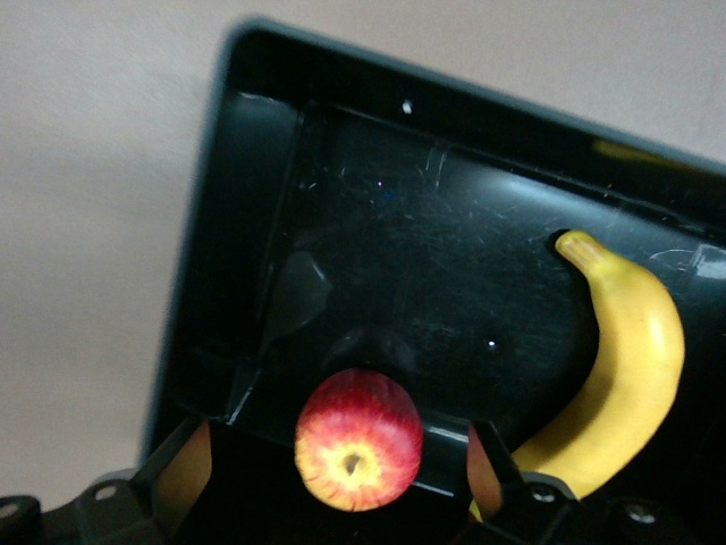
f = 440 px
Relative to the jaws, the side-to-side position of the apple located at [359, 432] is six millimetres to the right.
Measured along the approach axis, the fingertips are short of the apple located at [359, 432] by fifty-five millimetres.
